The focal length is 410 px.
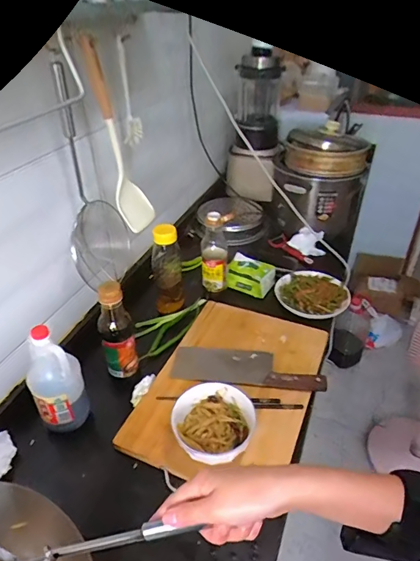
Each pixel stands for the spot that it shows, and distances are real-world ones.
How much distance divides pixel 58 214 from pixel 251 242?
0.598m

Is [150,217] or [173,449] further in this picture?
[150,217]

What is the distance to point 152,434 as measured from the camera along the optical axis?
711 mm

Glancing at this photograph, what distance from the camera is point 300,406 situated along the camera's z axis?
2.483ft

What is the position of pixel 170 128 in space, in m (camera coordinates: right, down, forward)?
(-0.115, -0.439, 1.180)

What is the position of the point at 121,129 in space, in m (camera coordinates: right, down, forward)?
(-0.190, -0.324, 0.881)

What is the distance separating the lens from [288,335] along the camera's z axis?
909 mm

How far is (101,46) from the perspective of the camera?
76.7 cm

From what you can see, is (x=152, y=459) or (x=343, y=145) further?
(x=343, y=145)

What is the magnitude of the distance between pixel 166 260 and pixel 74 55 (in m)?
0.430

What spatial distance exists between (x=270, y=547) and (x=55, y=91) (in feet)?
2.524

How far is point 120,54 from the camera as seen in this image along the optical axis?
2.504ft

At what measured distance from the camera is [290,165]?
3.522ft

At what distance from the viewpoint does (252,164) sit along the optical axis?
1.205 metres

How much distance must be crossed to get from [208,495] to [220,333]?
58.0 cm

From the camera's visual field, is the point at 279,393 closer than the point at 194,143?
Yes

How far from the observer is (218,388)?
0.720 metres

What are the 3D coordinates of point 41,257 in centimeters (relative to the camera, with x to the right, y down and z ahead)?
(-34.4, -4.7, 83.7)

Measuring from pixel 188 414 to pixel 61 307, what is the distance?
1.221ft

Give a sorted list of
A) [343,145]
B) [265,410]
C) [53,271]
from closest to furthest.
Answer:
[265,410]
[53,271]
[343,145]

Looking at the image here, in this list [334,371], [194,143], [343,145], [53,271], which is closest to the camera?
[53,271]

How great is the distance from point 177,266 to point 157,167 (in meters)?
0.434

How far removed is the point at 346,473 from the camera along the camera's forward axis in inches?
14.58
